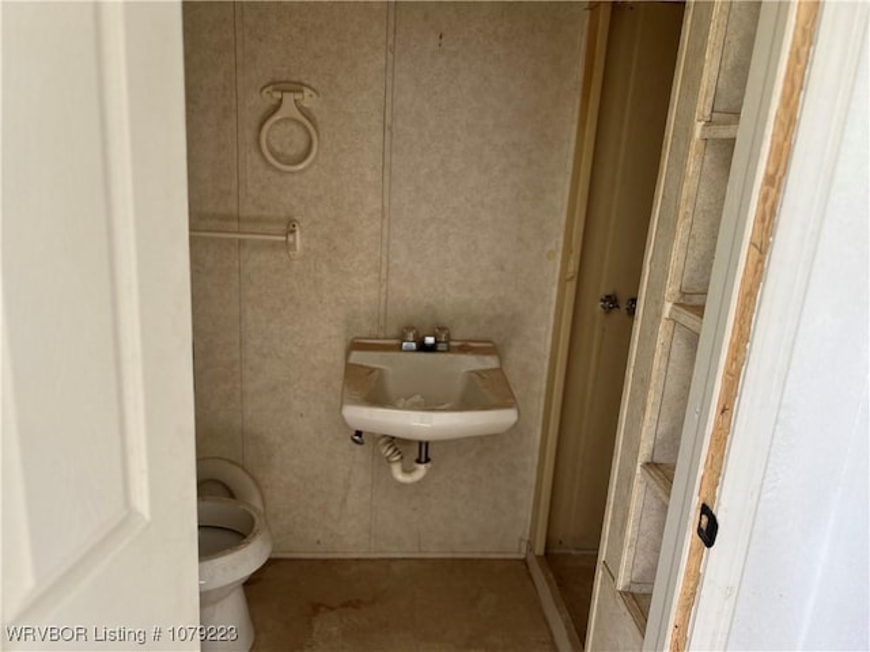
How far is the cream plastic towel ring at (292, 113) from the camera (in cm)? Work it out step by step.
Edge pixels: (288, 81), (288, 172)
Actual size ≈ 28.0 cm
Size in pixels = 172 − 81 = 91 px
Focal length ≈ 660 px
Distance = focal length × actual size / size in pixels = 660 × 28.0 / 91 = 203.1 cm
